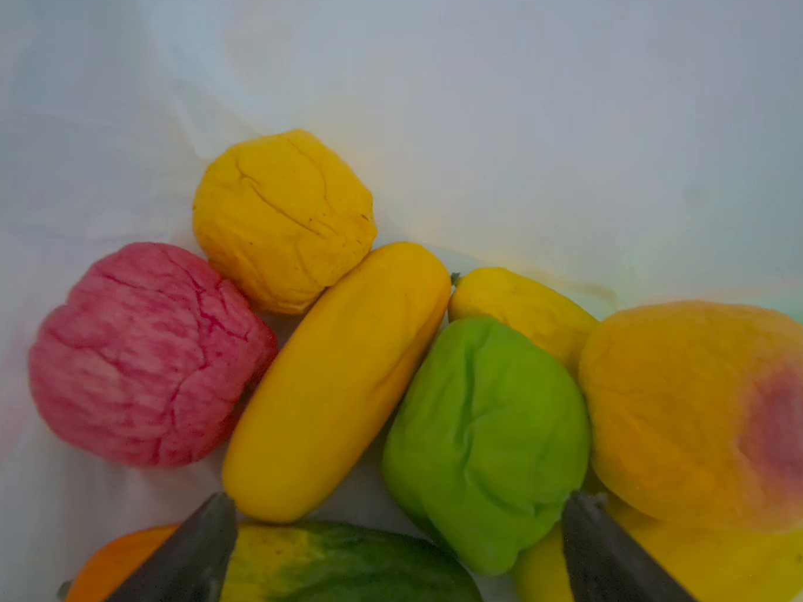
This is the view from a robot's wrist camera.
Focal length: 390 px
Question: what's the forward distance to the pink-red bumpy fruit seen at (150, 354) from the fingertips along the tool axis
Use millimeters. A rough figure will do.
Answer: 38 millimetres

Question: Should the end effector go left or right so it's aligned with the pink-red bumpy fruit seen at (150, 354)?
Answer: left

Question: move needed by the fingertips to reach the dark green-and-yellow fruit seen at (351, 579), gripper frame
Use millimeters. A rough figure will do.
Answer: 12 millimetres to the left, 35 millimetres down, 5 millimetres forward

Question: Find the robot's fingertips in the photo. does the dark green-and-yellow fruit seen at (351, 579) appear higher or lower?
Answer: lower

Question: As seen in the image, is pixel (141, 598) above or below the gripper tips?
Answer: below

